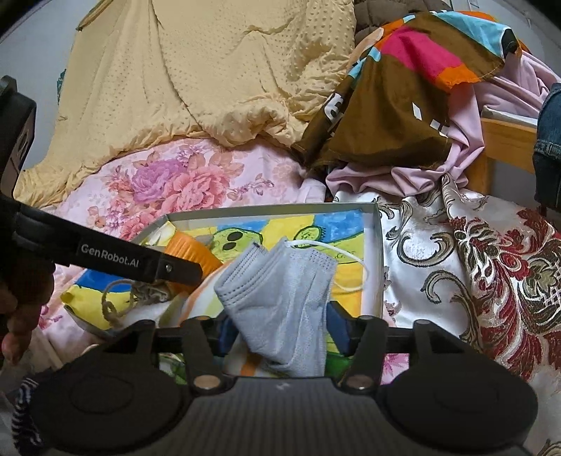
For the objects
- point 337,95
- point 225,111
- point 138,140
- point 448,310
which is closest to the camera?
point 448,310

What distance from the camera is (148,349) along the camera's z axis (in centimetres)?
6.8

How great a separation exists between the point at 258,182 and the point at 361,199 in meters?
0.211

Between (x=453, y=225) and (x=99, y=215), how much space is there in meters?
0.617

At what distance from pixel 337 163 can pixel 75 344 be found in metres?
0.455

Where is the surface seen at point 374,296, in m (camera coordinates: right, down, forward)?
(0.079, 0.046, 0.213)

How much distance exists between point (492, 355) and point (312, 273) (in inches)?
5.40

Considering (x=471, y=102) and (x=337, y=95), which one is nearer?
(x=471, y=102)

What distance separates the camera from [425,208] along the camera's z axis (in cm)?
29.3

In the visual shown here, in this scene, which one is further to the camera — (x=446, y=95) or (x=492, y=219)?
(x=446, y=95)

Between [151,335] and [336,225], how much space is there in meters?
0.279

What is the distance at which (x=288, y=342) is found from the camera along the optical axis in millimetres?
114

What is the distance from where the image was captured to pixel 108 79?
579 mm

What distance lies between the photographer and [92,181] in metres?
0.514

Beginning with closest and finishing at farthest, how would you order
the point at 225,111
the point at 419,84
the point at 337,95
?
the point at 419,84 → the point at 337,95 → the point at 225,111

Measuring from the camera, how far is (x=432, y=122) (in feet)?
0.955

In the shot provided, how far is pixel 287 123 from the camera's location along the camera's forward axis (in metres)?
0.508

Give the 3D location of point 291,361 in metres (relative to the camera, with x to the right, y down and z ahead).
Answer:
(0.003, 0.054, 0.111)

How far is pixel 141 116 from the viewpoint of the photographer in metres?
0.575

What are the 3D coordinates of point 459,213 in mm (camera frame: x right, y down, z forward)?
(165, -28, 203)

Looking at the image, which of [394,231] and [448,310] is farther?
[394,231]

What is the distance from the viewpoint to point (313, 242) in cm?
31.4

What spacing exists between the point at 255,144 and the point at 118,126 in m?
0.424
